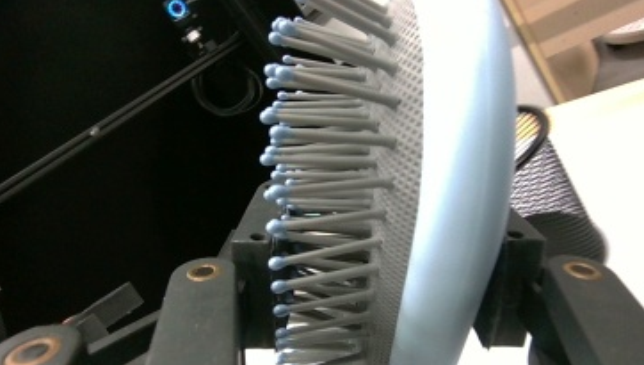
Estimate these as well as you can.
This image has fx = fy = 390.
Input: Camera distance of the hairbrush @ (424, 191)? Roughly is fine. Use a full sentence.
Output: From where the picture was taken, the hairbrush @ (424, 191) is about 0.06 m away.
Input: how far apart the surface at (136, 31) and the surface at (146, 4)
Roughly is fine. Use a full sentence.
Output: Taking depth into account, the surface at (136, 31) and the surface at (146, 4) are 0.11 m apart.
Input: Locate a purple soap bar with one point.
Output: I don't see any purple soap bar in this image.
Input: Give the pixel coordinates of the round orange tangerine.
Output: I don't see any round orange tangerine in this image.
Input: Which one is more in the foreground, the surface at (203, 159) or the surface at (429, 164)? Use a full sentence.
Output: In this photo, of the surface at (203, 159) and the surface at (429, 164), the one closer to the camera is the surface at (429, 164).
